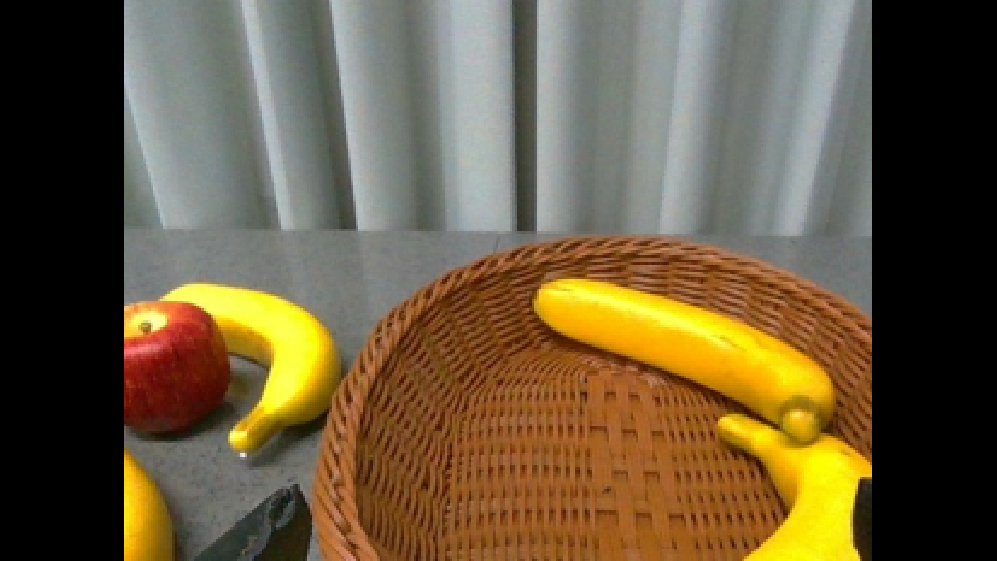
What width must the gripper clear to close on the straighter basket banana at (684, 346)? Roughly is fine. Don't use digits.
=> four centimetres
